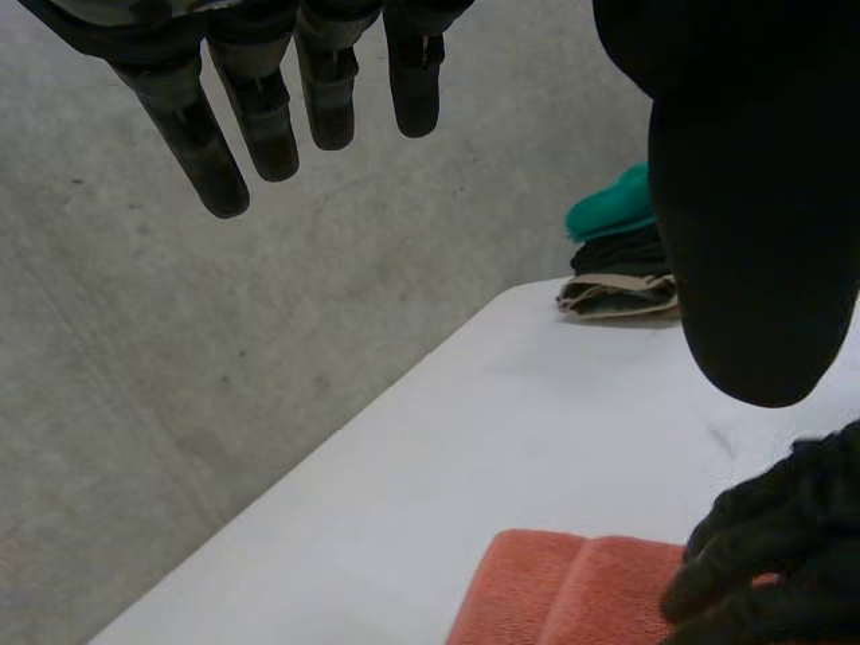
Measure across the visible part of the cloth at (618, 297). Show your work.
Actual span: about 5.1 cm
Opposite edges: (618, 274), (618, 316)
Span in pixels = 316 - 274 = 42 px
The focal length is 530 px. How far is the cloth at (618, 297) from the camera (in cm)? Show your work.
Distance from the camera = focal length * actual span / span in pixels = 530 * 5.1 / 42 = 64.4 cm
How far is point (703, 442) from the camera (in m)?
0.411
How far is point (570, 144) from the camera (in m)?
1.224
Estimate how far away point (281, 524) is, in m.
0.584
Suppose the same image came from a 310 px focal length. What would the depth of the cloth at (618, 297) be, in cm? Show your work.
Distance from the camera = focal length * actual span / span in pixels = 310 * 5.1 / 42 = 37.6 cm
